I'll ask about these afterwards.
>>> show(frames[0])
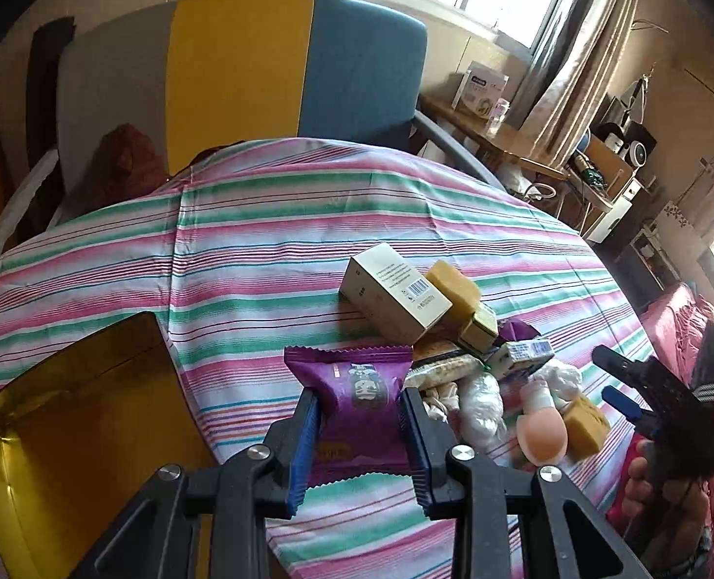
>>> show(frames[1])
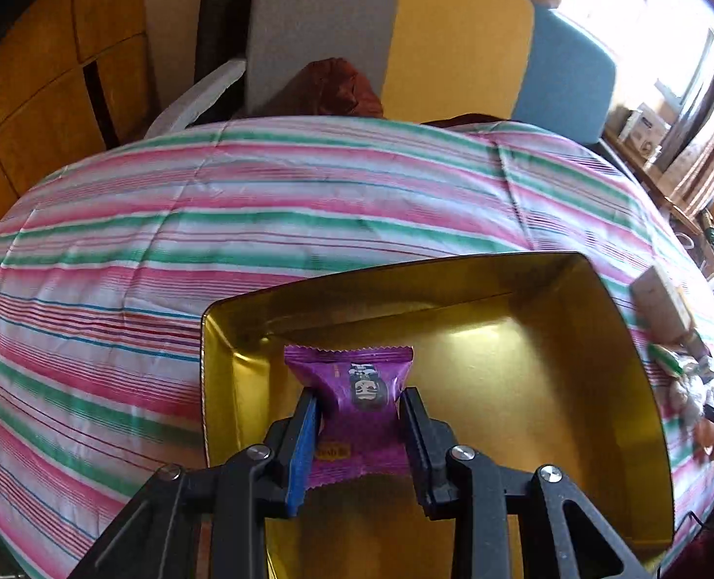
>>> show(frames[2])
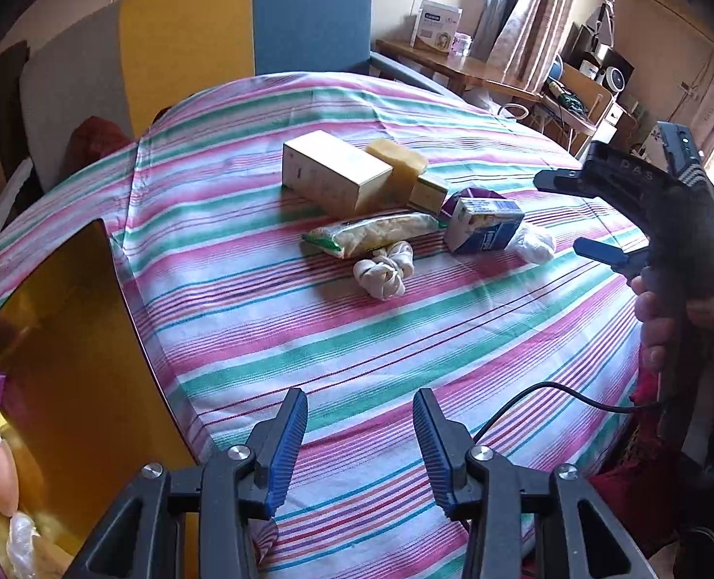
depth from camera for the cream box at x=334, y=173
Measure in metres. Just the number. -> 0.248
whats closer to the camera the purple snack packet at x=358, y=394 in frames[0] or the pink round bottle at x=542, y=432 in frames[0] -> purple snack packet
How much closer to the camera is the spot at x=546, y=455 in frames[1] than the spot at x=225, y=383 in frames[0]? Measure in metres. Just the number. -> 0.068
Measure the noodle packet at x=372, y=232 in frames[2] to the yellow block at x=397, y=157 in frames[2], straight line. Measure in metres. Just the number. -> 0.096
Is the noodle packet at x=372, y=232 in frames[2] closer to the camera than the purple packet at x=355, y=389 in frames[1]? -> No
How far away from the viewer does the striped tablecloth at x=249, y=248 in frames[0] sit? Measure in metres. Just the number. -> 0.327
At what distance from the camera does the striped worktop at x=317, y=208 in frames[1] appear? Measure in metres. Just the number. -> 0.254
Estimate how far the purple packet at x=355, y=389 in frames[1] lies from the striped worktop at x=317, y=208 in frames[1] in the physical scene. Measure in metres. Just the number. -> 0.188
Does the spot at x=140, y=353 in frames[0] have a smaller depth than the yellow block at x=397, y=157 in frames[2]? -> Yes
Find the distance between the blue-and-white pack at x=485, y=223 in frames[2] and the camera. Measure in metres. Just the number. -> 0.249
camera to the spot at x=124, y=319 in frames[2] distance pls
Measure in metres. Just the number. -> 0.193
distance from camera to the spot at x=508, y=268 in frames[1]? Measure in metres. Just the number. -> 0.191
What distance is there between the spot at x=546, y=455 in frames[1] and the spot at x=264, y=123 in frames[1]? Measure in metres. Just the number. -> 0.438
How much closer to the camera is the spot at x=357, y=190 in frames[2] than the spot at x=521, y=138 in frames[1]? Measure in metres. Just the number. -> 0.127
